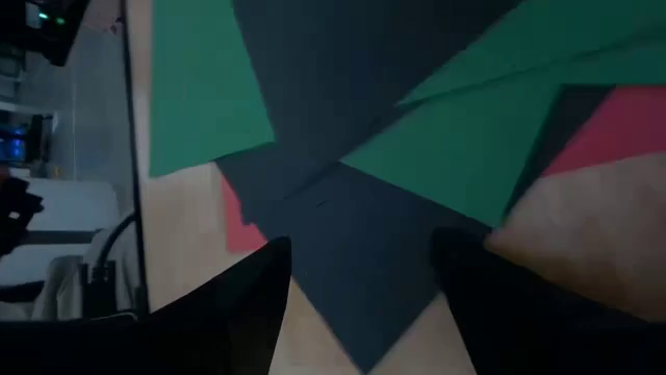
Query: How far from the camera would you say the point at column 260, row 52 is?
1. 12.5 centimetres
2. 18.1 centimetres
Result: 2. 18.1 centimetres
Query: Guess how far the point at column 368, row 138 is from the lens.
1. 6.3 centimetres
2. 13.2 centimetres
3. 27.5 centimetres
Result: 2. 13.2 centimetres
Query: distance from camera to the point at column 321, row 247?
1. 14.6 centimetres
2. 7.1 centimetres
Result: 1. 14.6 centimetres
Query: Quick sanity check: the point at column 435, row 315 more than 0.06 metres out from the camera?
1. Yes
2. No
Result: 1. Yes
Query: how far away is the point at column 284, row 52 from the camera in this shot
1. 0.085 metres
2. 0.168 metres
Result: 2. 0.168 metres
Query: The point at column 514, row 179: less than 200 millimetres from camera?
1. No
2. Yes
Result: 2. Yes
